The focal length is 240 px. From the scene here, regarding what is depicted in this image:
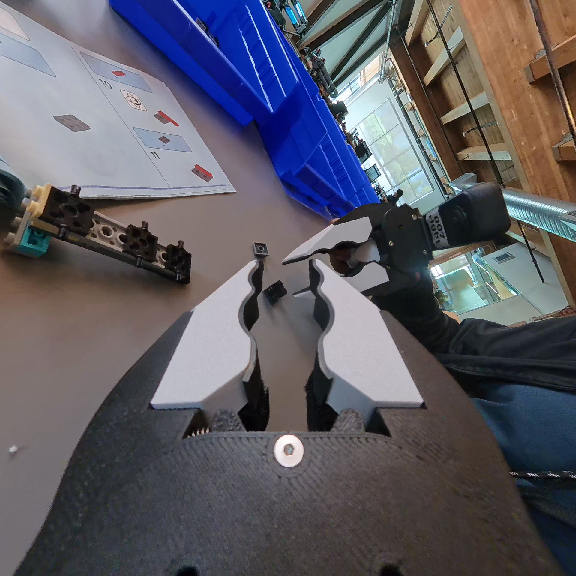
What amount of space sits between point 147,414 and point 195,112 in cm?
33.6

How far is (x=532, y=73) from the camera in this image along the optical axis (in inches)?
129.10

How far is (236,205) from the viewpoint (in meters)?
0.267

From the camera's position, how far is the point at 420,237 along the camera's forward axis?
0.857ft

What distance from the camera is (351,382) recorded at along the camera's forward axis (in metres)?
0.068

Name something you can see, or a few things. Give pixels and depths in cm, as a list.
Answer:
- brick (274, 291): 23.8 cm

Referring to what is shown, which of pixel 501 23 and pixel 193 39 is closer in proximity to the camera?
pixel 193 39

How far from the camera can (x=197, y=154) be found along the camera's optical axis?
0.816 feet

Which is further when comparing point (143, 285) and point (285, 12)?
point (285, 12)

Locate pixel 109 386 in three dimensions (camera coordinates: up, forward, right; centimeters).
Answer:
(-4.6, 11.1, -8.2)

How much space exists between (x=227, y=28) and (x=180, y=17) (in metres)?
0.281

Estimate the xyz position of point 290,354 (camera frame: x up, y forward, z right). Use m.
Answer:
(-0.064, 0.232, 0.002)

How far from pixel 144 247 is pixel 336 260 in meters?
0.229

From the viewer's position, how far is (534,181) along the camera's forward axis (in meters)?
3.722

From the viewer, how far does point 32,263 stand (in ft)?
0.355

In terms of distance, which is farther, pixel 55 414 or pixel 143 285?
pixel 143 285

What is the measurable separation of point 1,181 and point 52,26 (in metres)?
0.168

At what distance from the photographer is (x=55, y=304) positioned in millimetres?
109
